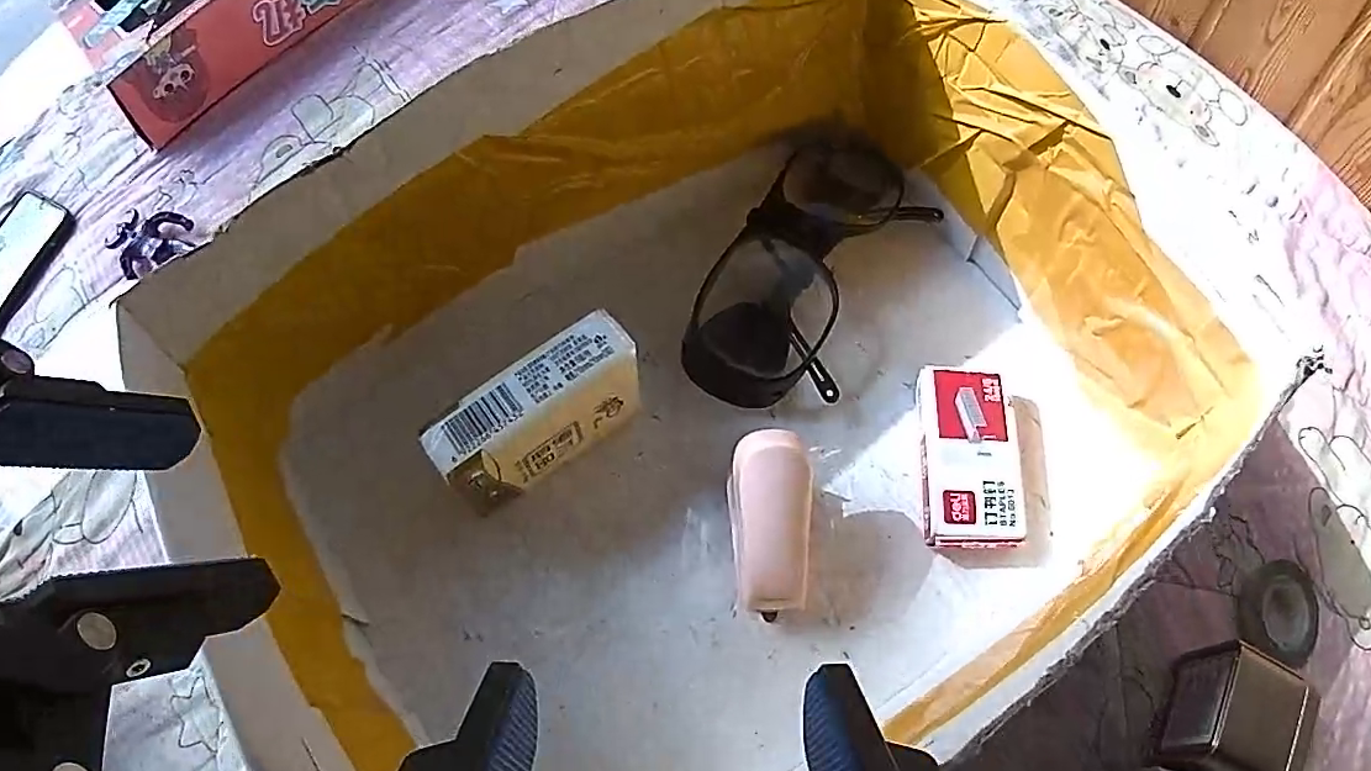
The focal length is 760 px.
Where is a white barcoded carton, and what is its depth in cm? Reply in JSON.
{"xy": [533, 410], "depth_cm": 23.6}
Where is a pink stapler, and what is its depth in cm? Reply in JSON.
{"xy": [770, 521], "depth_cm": 24.5}
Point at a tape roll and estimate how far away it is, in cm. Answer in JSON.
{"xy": [1286, 607], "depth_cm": 25.5}
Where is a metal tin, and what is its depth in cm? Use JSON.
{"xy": [1243, 718], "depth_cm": 20.4}
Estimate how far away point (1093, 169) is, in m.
0.22
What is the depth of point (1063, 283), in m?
0.27
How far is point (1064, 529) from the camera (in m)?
0.27
